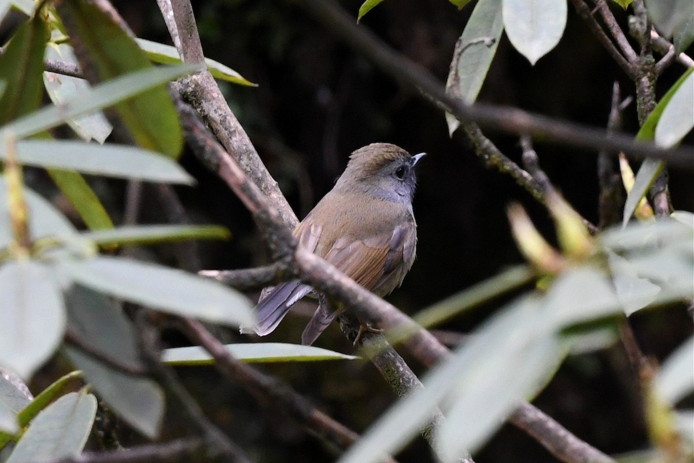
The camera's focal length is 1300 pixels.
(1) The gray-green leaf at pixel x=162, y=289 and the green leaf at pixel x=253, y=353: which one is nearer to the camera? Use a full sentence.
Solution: In this photo, of the gray-green leaf at pixel x=162, y=289 and the green leaf at pixel x=253, y=353, the one closer to the camera is the gray-green leaf.
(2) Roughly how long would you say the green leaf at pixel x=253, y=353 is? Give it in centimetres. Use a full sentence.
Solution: The true length of the green leaf at pixel x=253, y=353, not its pixel size, is 9.6 centimeters.
